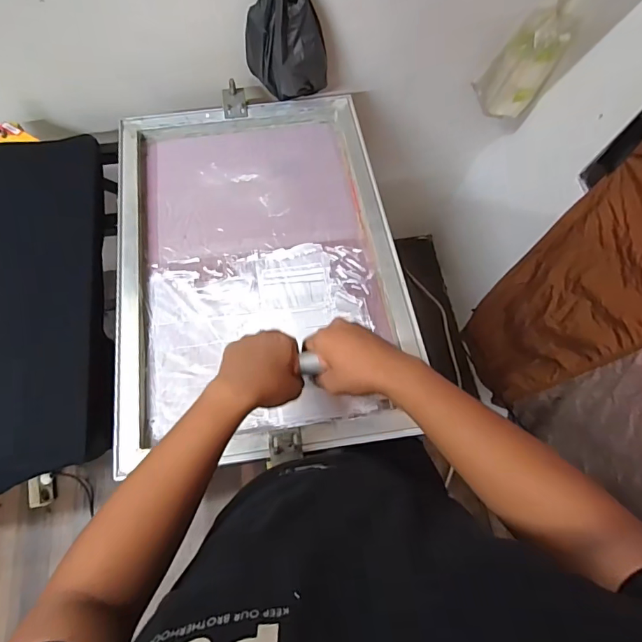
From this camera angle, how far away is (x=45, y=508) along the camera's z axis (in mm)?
1364

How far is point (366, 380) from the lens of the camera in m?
0.515

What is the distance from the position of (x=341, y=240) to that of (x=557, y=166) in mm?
573

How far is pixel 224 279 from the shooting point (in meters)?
0.738

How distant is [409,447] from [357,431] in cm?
7.6

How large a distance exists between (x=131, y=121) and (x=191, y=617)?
84.1 centimetres

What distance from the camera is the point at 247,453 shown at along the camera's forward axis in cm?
62.3

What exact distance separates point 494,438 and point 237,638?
28.5 cm

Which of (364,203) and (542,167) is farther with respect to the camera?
(542,167)

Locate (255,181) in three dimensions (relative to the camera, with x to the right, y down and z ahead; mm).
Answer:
(-127, -266, 820)

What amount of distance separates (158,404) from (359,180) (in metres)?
0.522

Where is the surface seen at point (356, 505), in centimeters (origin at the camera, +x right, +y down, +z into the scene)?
(2.8, 15.6, 39.6)

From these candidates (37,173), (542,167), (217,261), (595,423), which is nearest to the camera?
(217,261)

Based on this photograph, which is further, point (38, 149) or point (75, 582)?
point (38, 149)

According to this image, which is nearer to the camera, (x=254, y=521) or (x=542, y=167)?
(x=254, y=521)

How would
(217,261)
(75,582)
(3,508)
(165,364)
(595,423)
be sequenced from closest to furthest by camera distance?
(75,582)
(165,364)
(217,261)
(595,423)
(3,508)

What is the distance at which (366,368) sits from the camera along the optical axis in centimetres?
51.7

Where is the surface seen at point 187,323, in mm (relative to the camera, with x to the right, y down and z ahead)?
(-219, 3, 705)

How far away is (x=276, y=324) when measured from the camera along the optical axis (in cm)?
71.6

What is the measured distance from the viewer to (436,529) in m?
0.352

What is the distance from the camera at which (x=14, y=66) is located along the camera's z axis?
2.804ft

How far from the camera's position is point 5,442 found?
2.357 feet

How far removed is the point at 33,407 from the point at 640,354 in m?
1.080
